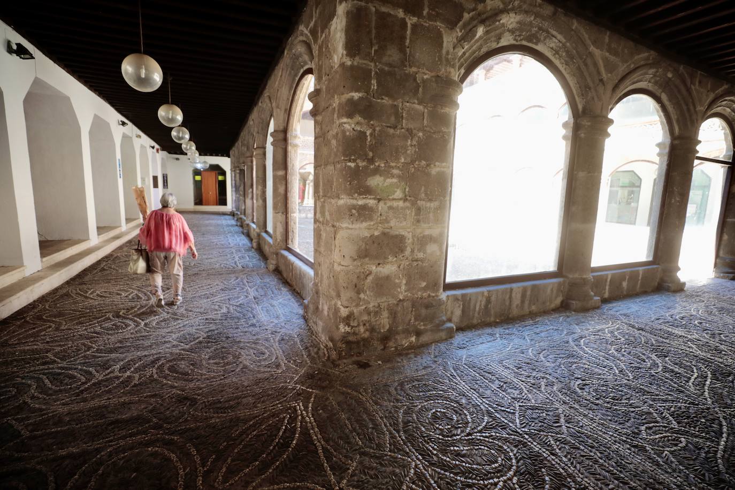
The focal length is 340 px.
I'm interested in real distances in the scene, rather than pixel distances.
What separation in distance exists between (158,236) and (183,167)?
2068cm

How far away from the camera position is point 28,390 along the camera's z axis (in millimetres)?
2238

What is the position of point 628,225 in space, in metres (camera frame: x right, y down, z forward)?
(12.11, -0.90, 15.80)

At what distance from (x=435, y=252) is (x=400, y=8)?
1.96 meters

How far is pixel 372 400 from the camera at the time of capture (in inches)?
88.6

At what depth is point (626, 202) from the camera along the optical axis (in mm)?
16234

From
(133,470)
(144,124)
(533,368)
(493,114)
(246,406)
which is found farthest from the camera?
(493,114)

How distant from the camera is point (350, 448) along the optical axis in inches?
72.3

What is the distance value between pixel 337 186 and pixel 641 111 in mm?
16081

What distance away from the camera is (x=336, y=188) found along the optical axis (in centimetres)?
270

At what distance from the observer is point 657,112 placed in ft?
16.5

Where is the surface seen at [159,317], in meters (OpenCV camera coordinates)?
(-2.17, 0.76, 3.57)

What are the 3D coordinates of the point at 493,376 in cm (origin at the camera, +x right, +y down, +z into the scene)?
(96, 100, 260)

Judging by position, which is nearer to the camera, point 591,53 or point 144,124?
point 591,53

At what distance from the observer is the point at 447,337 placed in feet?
10.6

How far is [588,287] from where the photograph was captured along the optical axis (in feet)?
13.9

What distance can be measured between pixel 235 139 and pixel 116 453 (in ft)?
46.7

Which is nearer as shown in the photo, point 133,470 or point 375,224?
point 133,470

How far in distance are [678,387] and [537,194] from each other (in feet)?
45.0

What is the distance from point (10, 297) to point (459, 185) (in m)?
14.7

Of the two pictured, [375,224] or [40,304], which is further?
[40,304]

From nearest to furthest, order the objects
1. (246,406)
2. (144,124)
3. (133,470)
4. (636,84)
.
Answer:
(133,470) → (246,406) → (636,84) → (144,124)

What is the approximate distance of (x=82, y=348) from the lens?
2838 millimetres
